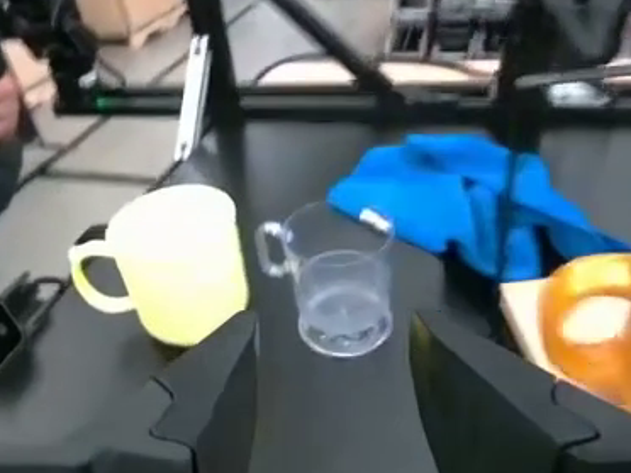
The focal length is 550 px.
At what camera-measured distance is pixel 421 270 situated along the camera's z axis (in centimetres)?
44.3

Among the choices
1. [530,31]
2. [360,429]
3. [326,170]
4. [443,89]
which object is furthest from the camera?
[443,89]

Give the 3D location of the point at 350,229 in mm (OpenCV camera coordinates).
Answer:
(30, -6, 494)

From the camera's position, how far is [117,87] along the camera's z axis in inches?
30.73

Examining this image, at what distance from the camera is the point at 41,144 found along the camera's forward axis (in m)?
2.740

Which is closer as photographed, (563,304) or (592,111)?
(563,304)

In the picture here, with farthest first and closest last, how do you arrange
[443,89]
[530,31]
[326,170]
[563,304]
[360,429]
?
[443,89] > [326,170] > [530,31] > [360,429] > [563,304]

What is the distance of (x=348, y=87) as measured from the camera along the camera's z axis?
0.702 metres

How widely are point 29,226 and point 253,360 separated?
2377mm

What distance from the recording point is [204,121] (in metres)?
0.695

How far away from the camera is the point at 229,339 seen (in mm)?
88

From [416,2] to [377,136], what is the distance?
1770 mm

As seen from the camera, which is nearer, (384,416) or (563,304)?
(563,304)

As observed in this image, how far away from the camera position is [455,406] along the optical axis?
0.085 m

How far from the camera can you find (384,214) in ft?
1.624

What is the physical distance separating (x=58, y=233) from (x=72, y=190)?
1.114 feet

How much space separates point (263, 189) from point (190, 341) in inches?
8.69

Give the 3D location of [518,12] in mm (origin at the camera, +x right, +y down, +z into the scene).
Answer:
(136, -151, 374)

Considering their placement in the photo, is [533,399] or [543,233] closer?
[533,399]

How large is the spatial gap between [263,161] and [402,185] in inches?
6.60

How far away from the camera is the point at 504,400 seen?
0.229 ft

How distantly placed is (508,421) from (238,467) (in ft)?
0.129

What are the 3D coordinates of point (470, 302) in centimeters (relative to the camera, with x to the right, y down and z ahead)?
(11.3, 4.9, 40.9)
